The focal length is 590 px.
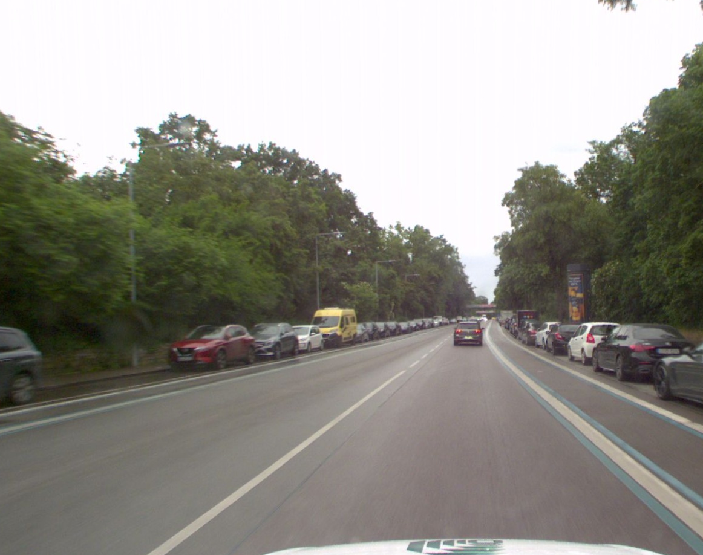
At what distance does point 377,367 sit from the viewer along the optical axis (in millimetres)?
19931

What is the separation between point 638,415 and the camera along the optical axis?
340 inches

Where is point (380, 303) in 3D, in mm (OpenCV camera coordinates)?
(3819, 3028, 68138)

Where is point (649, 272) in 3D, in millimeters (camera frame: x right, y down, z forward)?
(15414, -305, 28197)

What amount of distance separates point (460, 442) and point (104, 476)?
393 centimetres

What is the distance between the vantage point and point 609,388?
1218 cm

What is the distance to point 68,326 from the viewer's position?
76.0 ft

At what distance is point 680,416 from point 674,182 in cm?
1931

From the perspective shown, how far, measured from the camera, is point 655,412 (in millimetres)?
8895

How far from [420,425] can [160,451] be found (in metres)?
3.43

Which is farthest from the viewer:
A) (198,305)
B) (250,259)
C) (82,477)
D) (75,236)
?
(250,259)

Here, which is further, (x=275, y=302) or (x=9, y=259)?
(x=275, y=302)

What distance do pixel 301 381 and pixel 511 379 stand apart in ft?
18.2

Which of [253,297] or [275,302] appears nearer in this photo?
[253,297]

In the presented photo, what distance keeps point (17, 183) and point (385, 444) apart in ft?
56.4

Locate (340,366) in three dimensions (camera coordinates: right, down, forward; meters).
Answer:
(-0.25, 3.16, 21.15)

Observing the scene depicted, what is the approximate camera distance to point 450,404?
1028 centimetres

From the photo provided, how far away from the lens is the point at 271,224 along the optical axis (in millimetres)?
39270

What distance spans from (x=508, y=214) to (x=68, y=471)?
41.3 meters

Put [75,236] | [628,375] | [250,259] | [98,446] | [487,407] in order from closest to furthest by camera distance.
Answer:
[98,446] → [487,407] → [628,375] → [75,236] → [250,259]

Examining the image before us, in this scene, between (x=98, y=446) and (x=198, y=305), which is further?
(x=198, y=305)

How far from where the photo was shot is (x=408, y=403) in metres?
10.5

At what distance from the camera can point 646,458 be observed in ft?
19.5
